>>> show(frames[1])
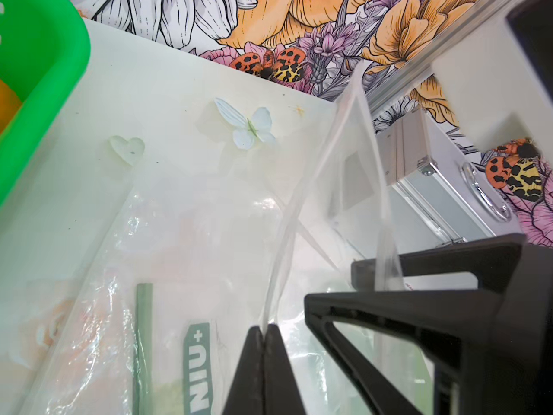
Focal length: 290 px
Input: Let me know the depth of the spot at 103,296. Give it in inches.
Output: 9.1 in
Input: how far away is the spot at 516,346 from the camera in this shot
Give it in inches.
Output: 3.0 in
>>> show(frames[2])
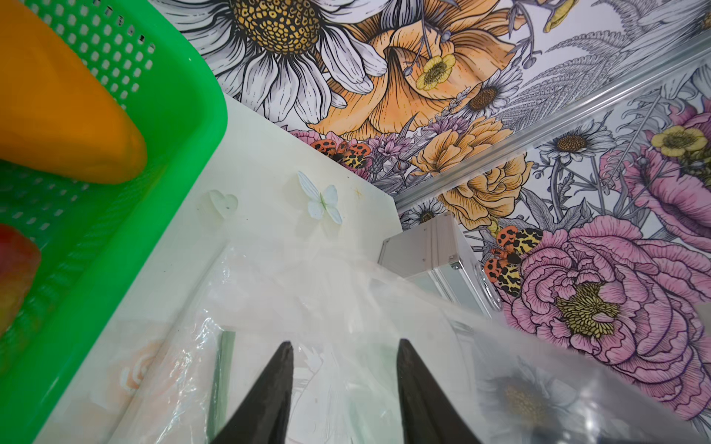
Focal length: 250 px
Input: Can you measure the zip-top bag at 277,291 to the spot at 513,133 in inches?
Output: 25.6 in
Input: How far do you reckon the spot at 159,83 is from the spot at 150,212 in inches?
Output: 5.1 in
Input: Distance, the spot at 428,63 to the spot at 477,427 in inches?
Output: 22.6 in
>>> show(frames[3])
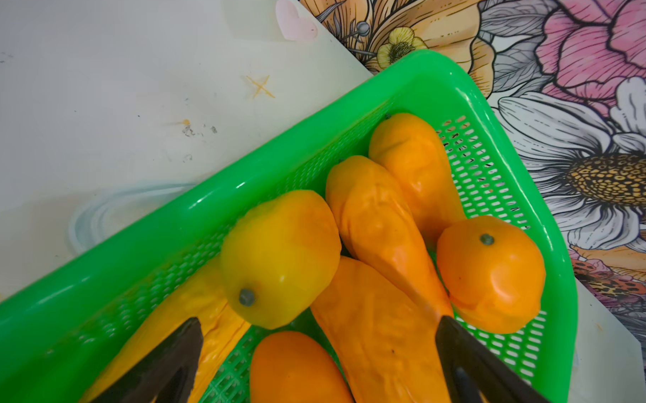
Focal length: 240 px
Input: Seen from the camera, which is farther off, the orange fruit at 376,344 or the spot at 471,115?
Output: the spot at 471,115
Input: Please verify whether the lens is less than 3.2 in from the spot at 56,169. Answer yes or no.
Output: no
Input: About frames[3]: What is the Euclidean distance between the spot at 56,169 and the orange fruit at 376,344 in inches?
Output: 8.5 in
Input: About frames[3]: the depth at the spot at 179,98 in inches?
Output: 7.4 in
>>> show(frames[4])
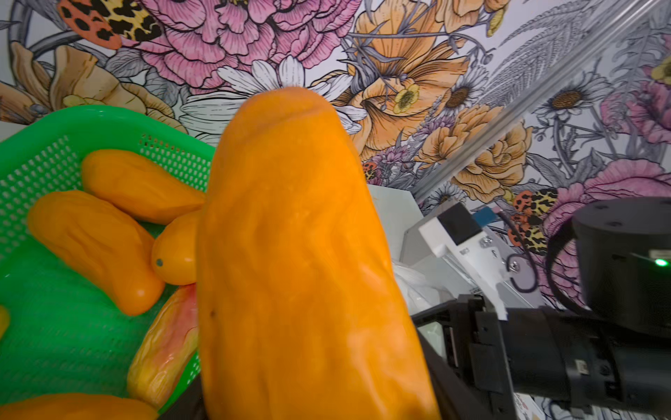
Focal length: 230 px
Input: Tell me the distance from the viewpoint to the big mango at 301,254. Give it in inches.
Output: 2.6 in
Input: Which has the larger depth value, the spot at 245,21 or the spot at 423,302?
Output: the spot at 423,302
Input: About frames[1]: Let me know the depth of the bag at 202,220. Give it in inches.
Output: 12.5 in
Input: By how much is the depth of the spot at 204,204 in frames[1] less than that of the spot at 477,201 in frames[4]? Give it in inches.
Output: 15.3 in
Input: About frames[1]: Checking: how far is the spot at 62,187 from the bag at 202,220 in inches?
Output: 5.1 in
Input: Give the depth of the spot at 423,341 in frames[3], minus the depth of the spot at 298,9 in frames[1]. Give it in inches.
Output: -10.8 in
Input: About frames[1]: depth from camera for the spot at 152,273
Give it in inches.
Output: 10.3 in
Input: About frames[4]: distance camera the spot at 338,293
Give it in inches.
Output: 2.5 in
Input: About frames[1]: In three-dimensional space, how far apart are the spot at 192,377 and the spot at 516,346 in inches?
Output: 9.3 in
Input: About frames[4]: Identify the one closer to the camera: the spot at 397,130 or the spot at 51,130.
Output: the spot at 51,130
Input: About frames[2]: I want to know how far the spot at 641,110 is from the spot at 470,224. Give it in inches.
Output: 15.4 in
